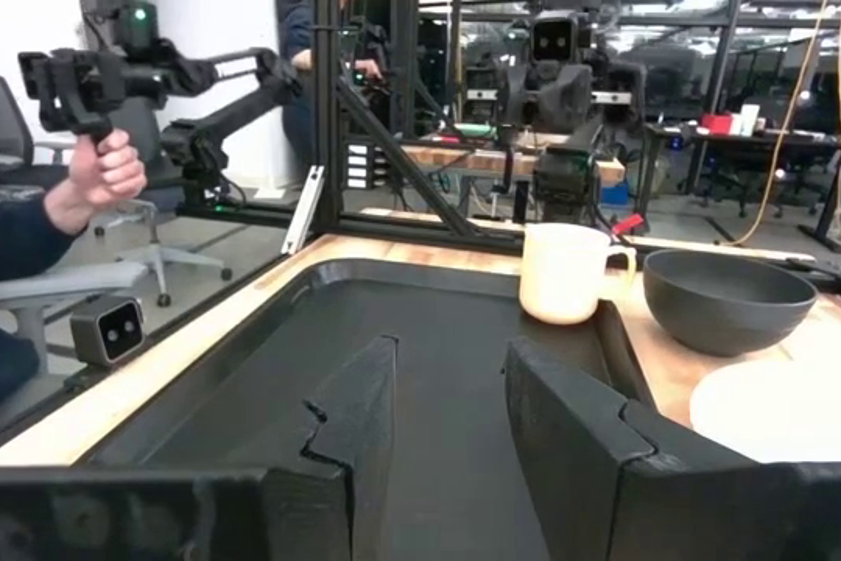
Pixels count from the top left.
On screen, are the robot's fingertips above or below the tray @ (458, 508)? above
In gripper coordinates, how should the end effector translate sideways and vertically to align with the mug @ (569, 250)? right: 142 mm; down: 93 mm
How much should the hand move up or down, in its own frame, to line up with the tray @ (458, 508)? down: 189 mm
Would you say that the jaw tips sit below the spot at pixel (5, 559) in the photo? no
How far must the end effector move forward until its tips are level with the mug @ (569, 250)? 383 mm
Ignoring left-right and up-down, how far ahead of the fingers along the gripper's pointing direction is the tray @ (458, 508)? 148 mm
